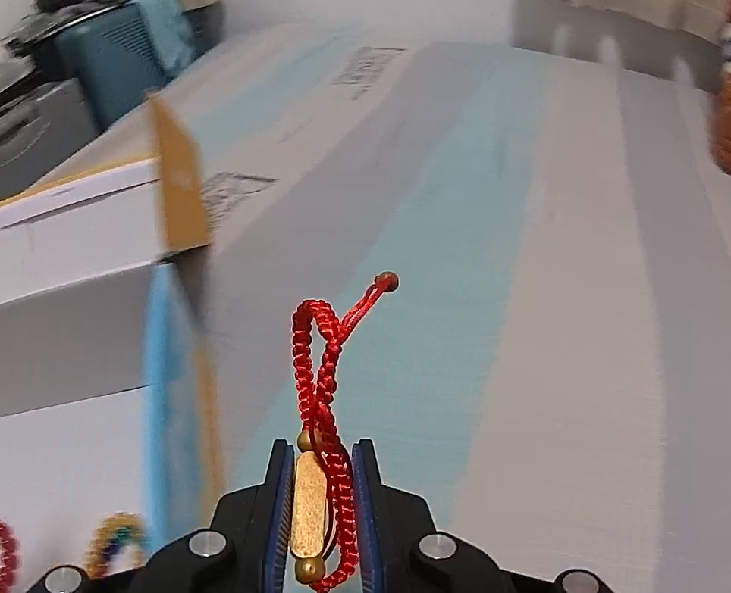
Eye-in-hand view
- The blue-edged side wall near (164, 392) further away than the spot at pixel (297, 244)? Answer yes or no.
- No.
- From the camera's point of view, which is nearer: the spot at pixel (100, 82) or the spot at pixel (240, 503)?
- The spot at pixel (240, 503).
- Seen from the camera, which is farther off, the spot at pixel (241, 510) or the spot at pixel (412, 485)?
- The spot at pixel (412, 485).
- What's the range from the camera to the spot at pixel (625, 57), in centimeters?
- 92.6 centimeters.
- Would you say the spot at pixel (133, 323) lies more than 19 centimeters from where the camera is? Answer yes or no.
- Yes.
